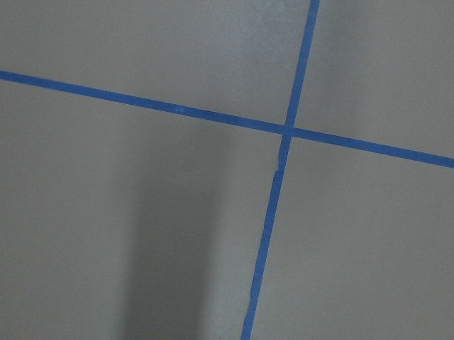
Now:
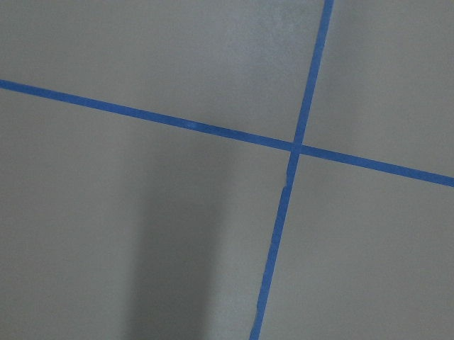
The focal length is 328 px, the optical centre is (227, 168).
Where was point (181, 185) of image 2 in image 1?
[171, 171]
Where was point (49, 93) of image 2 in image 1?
[35, 81]
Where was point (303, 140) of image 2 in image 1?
[294, 123]
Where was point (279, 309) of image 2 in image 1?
[273, 295]
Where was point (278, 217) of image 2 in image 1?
[270, 202]
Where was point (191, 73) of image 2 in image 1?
[179, 56]
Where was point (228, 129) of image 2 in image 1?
[218, 113]
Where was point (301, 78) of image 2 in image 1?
[292, 58]
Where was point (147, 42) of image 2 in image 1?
[134, 26]
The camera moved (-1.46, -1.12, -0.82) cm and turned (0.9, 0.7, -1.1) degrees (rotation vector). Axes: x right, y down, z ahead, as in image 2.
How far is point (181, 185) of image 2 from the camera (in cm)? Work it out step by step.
In image 1: (171, 171)
Lens distortion: small
Corrected for the turn = (171, 171) rotated by (-0.9, -0.7, 1.1) degrees = (167, 175)
Parallax in x = 167 - 181 = -14 px
Pixels from centre = 167 - 227 = -60 px
Depth = (focal length × move right - pixels from centre × move ahead) / parallax = (328 × (-1.46) - (-60) × (-0.82)) / (-14) = (-478.88 - 49.2) / (-14) = -528.08 / (-14) = 37.7 cm
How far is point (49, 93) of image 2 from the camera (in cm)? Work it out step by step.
In image 1: (35, 81)
Lens distortion: small
Corrected for the turn = (35, 81) rotated by (-0.9, -0.7, 1.1) degrees = (32, 82)
Parallax in x = 32 - 49 = -17 px
Pixels from centre = 32 - 227 = -195 px
Depth = (focal length × move right - pixels from centre × move ahead) / parallax = (328 × (-1.46) - (-195) × (-0.82)) / (-17) = (-478.88 - 159.9) / (-17) = -638.78 / (-17) = 37.6 cm
